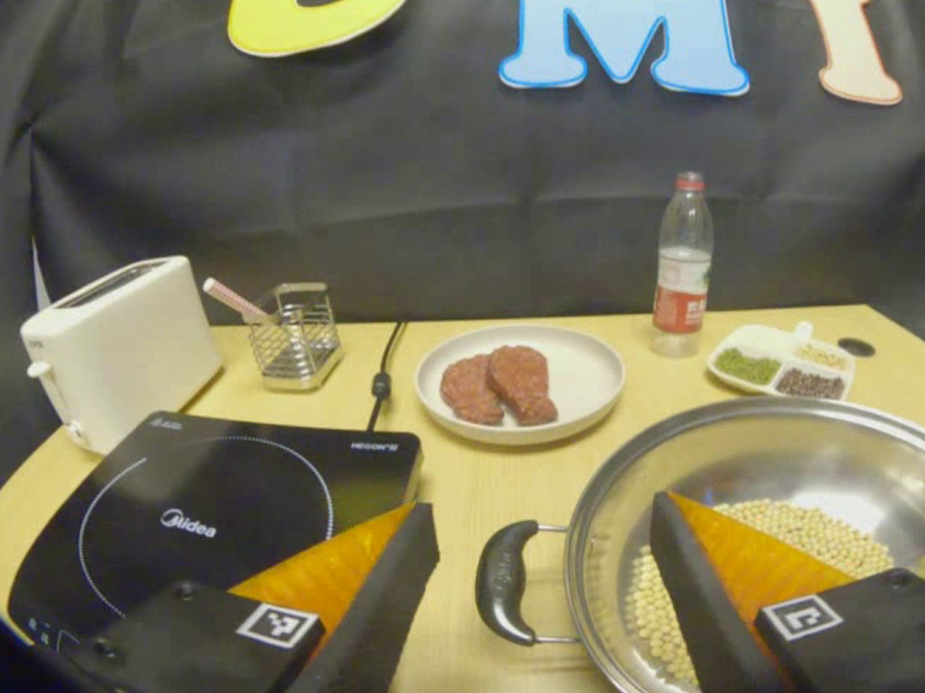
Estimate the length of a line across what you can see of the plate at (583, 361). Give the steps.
True span ≈ 21.7 cm
Edges: (416, 384), (623, 384)
Span in the image = 623 - 416 = 207 px
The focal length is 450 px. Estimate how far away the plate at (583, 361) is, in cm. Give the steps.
Distance from the camera = focal length × true span / span in the image = 450 × 21.7 / 207 = 47.2 cm
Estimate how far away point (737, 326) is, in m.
0.611
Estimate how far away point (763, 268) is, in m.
0.642
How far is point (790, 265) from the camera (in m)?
0.638
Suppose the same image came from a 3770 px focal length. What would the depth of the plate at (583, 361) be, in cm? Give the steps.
Distance from the camera = focal length × true span / span in the image = 3770 × 21.7 / 207 = 395.2 cm
